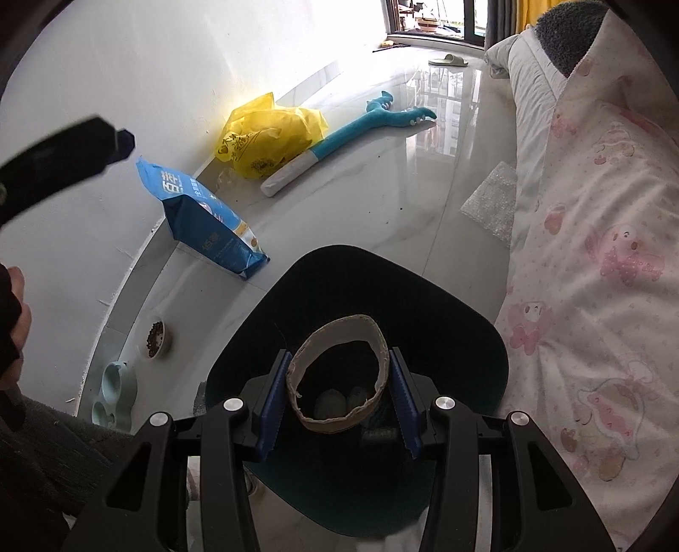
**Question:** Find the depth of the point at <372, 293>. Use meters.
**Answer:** Around 0.228 m.

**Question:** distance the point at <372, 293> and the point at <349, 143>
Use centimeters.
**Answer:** About 68.7 cm, straight-line.

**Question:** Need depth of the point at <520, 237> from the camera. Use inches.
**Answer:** Close to 10.7 in.

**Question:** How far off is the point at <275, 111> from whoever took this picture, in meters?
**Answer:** The point at <275, 111> sits about 0.625 m away.

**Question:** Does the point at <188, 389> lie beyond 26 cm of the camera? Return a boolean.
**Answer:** True

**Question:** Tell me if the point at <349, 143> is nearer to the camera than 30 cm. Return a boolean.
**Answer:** False

